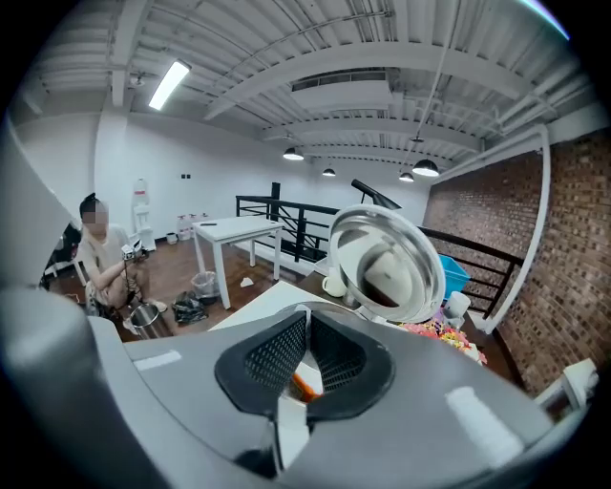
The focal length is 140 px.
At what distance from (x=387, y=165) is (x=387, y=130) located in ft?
11.207

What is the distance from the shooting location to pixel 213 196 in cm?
332.6

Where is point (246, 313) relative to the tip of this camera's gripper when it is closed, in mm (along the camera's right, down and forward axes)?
(-179, 171, 302)

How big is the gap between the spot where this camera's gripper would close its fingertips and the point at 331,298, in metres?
0.471

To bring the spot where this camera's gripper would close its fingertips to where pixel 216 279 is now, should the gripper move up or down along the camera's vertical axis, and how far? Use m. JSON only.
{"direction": "down", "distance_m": 0.332}

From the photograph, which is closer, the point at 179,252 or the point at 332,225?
the point at 332,225

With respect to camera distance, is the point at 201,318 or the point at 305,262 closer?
the point at 201,318

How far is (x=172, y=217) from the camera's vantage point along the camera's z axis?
100.69 inches

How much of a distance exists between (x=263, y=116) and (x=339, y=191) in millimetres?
4275

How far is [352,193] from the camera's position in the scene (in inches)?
234.60

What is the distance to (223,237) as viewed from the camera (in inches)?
42.39

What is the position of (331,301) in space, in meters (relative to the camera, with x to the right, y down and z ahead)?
(0.098, 0.222, 0.518)

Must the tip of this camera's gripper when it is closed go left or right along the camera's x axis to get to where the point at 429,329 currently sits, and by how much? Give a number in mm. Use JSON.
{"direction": "right", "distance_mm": 242}

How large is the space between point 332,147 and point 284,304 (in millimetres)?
5939

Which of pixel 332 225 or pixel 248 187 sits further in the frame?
pixel 248 187

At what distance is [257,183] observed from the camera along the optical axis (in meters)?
4.416

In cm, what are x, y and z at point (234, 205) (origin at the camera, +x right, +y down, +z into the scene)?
(-211.2, -109.0, 393.3)

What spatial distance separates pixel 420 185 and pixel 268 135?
19.906 ft

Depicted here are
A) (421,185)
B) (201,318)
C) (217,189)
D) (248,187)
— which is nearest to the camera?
(201,318)

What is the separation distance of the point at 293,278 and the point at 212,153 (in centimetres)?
368.6

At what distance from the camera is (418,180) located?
4767mm

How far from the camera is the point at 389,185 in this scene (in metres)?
5.389

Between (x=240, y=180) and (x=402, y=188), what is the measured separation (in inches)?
242.00

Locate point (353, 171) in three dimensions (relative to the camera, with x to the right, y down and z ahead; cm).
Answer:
(213.2, -317.6, 586.2)

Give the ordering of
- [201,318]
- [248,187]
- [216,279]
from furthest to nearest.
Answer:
[248,187], [216,279], [201,318]

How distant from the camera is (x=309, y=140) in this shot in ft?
15.142

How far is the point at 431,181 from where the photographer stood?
4549 millimetres
